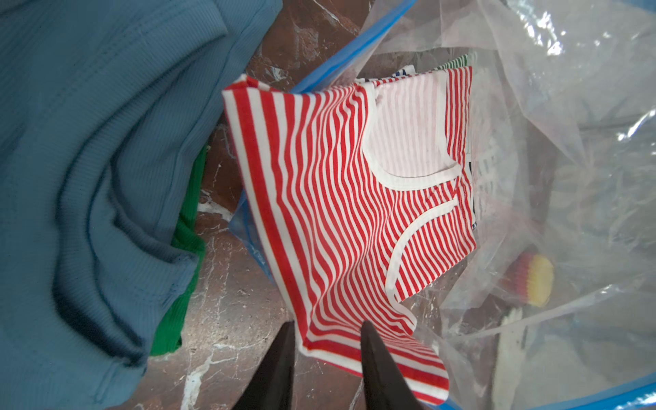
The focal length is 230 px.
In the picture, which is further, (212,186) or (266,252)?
(212,186)

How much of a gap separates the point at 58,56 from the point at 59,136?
0.108ft

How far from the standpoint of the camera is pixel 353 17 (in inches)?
8.75

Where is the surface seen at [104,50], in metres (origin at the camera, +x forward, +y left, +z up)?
(0.104, 0.101, 0.065)

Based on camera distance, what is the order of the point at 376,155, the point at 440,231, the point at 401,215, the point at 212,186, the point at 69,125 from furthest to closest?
the point at 440,231, the point at 401,215, the point at 376,155, the point at 212,186, the point at 69,125

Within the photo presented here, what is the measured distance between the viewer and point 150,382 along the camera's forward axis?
5.88 inches

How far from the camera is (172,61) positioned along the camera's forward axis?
0.384 ft

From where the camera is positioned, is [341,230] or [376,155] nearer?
[341,230]

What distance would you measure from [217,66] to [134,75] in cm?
4.9

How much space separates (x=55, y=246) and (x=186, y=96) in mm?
91

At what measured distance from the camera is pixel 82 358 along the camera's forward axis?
0.098 metres

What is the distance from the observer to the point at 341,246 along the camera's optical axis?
164mm

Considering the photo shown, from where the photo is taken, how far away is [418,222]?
24.4 centimetres

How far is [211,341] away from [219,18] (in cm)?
19.8

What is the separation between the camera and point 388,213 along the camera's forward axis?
0.221 m

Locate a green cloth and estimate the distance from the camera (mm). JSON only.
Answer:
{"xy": [185, 241], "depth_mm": 138}

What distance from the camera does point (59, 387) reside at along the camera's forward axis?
0.322 feet

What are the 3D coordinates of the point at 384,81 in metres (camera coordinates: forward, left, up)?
(0.205, -0.052, 0.102)
